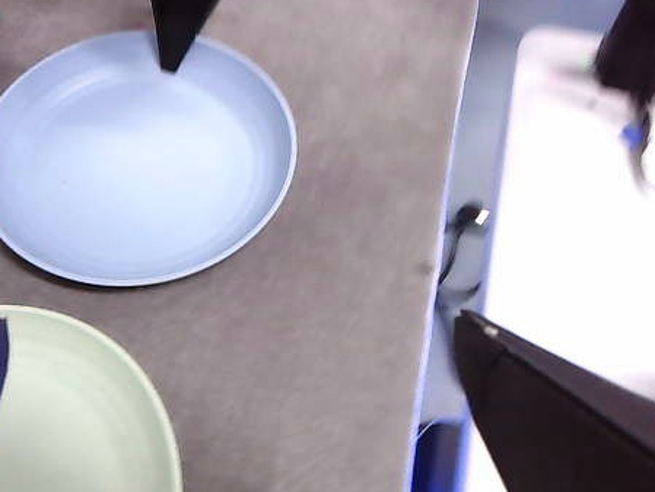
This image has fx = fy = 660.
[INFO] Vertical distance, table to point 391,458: 0.0cm.
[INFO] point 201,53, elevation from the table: 1.7cm.
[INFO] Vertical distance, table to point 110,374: 1.7cm.
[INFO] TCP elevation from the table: 21.8cm.
